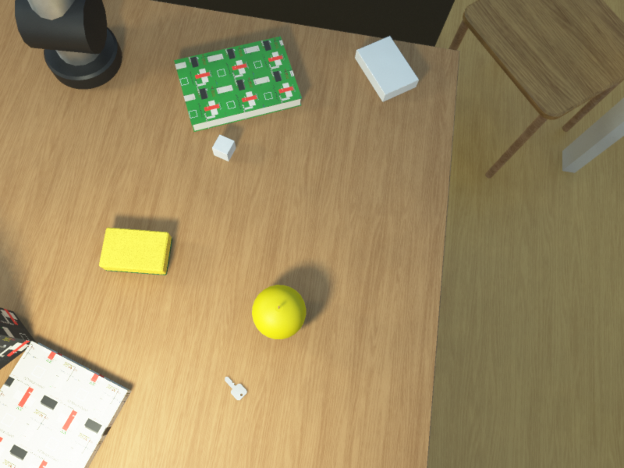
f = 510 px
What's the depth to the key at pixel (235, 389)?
29.2 in, roughly.
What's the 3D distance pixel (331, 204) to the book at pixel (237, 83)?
Around 10.3 in, point to point.
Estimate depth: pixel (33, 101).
It's roughly 34.1 in from the lens.
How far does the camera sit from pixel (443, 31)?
81.7 in from the camera.
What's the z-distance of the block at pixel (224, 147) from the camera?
Somewhere near 32.6 in.
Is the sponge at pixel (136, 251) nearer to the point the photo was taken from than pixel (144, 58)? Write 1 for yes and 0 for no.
1
